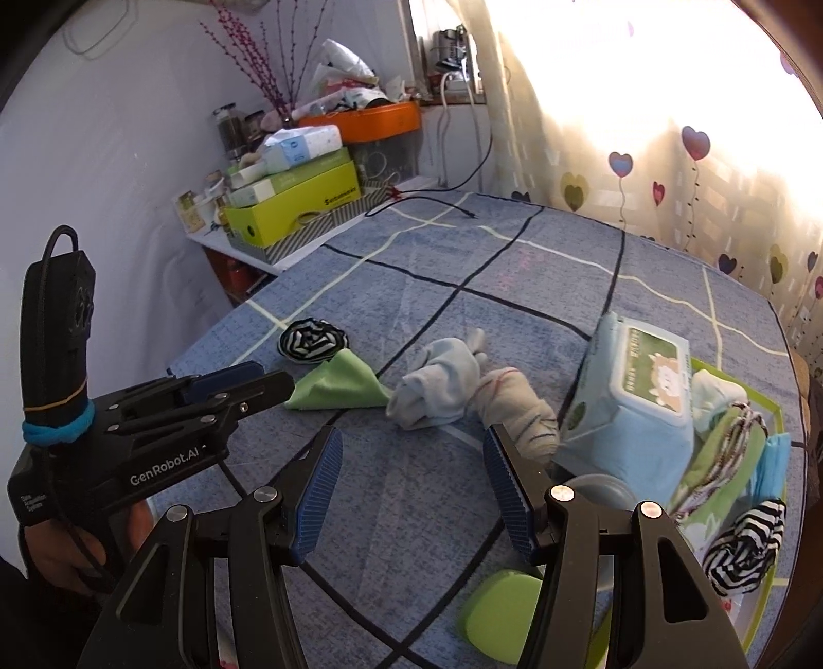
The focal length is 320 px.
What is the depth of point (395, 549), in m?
0.187
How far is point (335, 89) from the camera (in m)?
0.549
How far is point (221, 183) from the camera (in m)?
0.657
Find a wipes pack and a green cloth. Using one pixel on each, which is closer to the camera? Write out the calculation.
Wipes pack: at (627, 426), depth: about 15.7 cm
Green cloth: at (344, 382), depth: about 27.0 cm
Compare the depths: 15.7 < 27.0
Closer: wipes pack
